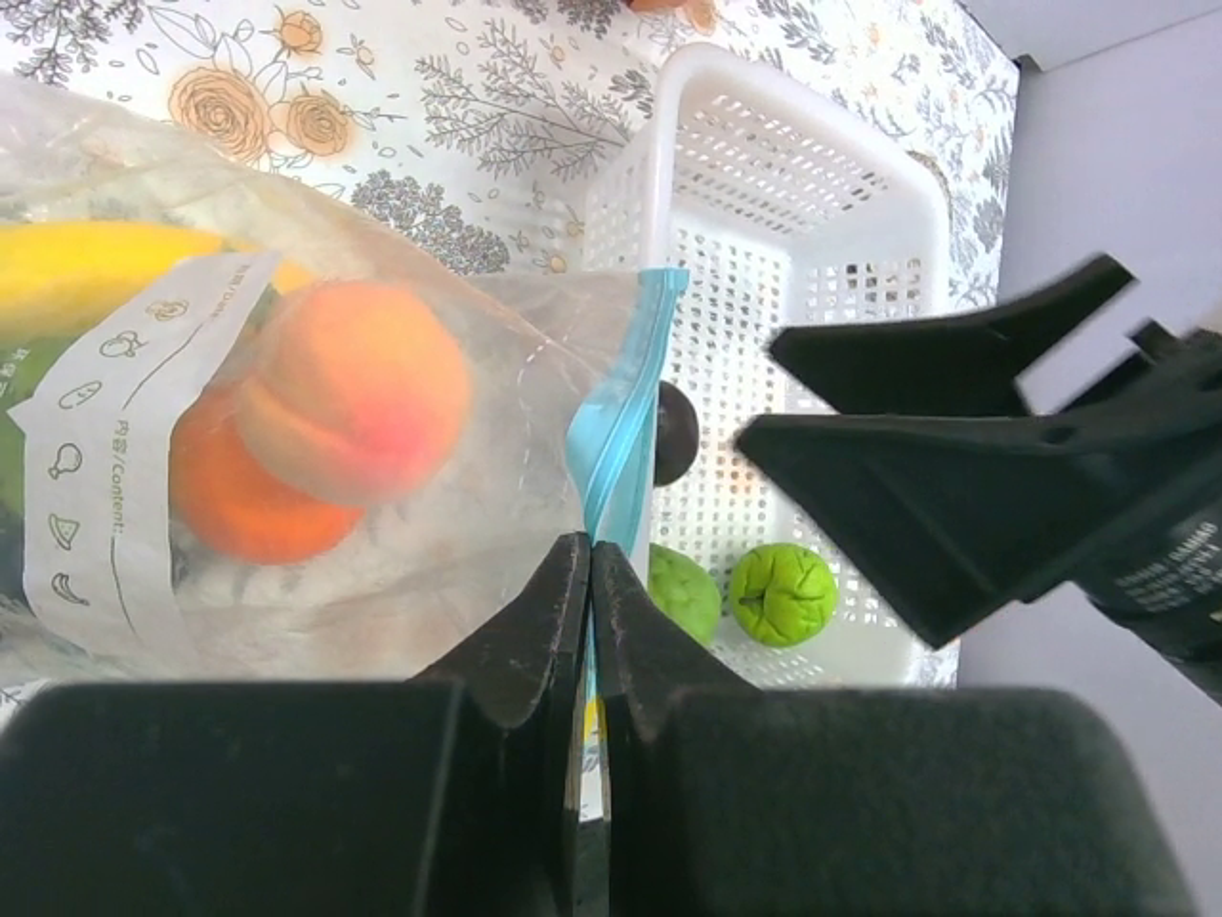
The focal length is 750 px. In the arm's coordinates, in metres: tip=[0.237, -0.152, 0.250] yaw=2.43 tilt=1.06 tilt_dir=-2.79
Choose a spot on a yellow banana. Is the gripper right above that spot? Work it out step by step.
Yellow banana: pixel (65, 272)
Where the gripper would land: (305, 511)
Error right in the picture ≈ -0.070 m
Error up in the picture ≈ 0.077 m
Picture right, in the arm's axes = (cos(yaw), sin(yaw)) = (cos(2.43), sin(2.43)) = (-0.757, 0.653)
Picture up, in the arm's axes = (-sin(yaw), cos(yaw)) = (-0.653, -0.757)
Move = error right × picture right + error up × picture up = -0.070 × (-0.757, 0.653) + 0.077 × (-0.653, -0.757) = (0.003, -0.104) m
Goal = tip + move = (0.237, -0.152) + (0.003, -0.104) = (0.240, -0.256) m
Length of the move = √(0.003² + (-0.104)²) = 0.104 m
Lined up (within 0.02 m)? 0.104 ≥ 0.02, so no
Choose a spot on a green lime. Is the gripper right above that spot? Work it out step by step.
Green lime: pixel (783, 587)
Where the gripper would land: (305, 511)
Error right in the picture ≈ 0.300 m
Error up in the picture ≈ -0.060 m
Picture right, in the arm's axes = (cos(yaw), sin(yaw)) = (cos(2.43), sin(2.43)) = (-0.757, 0.653)
Picture up, in the arm's axes = (-sin(yaw), cos(yaw)) = (-0.653, -0.757)
Move = error right × picture right + error up × picture up = 0.300 × (-0.757, 0.653) + (-0.060) × (-0.653, -0.757) = (-0.188, 0.241) m
Goal = tip + move = (0.237, -0.152) + (-0.188, 0.241) = (0.049, 0.089) m
Length of the move = √((-0.188)² + 0.241²) = 0.306 m
Lined up (within 0.02 m)? 0.306 ≥ 0.02, so no
